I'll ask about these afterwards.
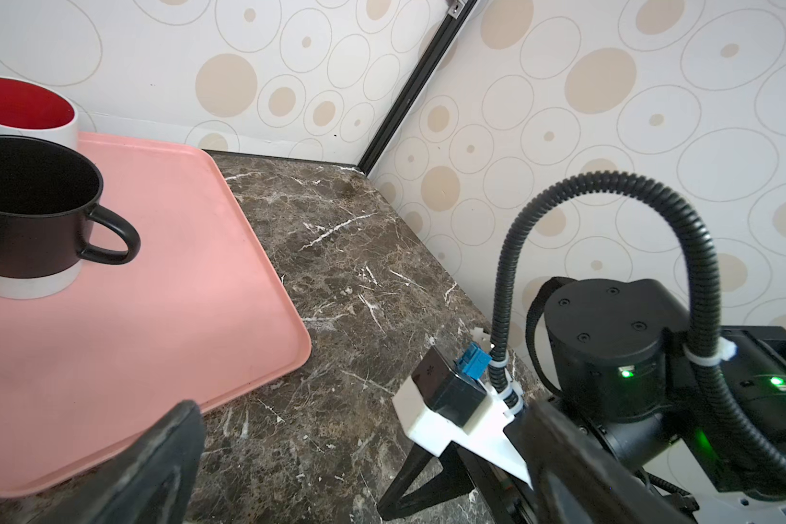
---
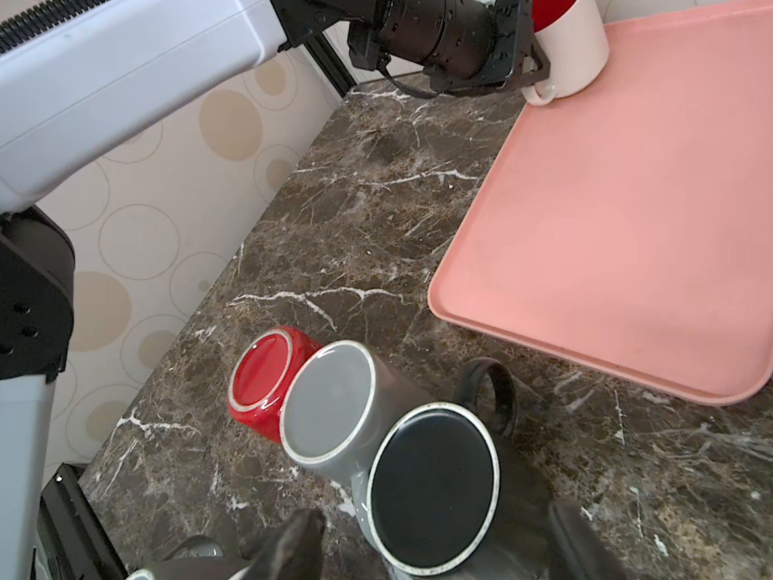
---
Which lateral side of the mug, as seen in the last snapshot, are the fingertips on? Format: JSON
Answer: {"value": "left"}
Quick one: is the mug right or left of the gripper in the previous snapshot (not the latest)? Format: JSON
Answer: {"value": "left"}
